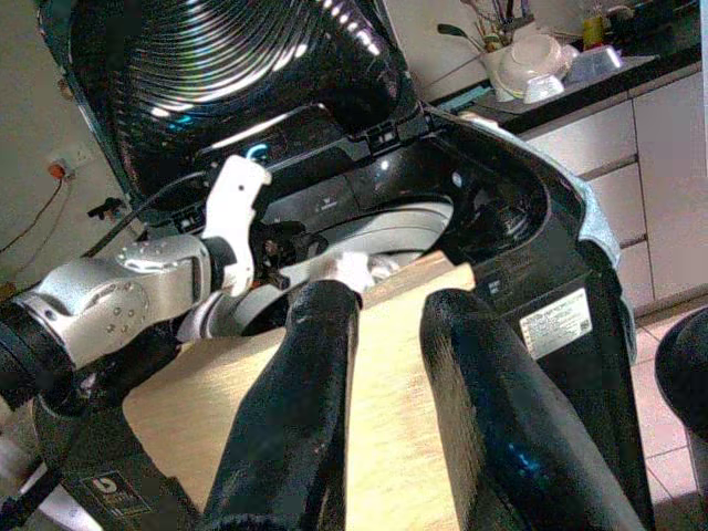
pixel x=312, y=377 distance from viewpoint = 2.6 inches
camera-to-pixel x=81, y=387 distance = 16.8 inches
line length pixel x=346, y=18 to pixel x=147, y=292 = 19.2 inches
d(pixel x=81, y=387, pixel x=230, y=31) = 20.0 inches
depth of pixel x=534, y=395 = 2.5 inches
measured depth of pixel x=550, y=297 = 14.1 inches
